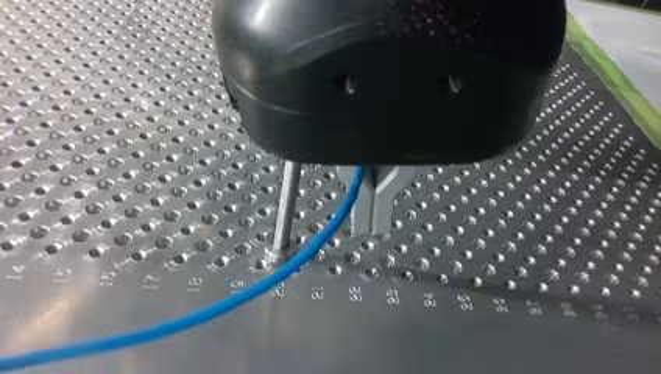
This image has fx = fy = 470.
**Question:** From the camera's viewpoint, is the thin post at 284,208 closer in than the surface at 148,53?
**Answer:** yes

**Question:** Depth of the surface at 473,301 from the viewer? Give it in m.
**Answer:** Looks like 0.255 m.

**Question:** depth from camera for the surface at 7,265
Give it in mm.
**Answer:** It's roughly 220 mm from the lens.

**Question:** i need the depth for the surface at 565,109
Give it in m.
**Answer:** Estimated at 0.448 m.

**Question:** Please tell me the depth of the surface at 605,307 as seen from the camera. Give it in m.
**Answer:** Depth: 0.269 m.

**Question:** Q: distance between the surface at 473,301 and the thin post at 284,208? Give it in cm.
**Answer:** Straight line: 11.3 cm.

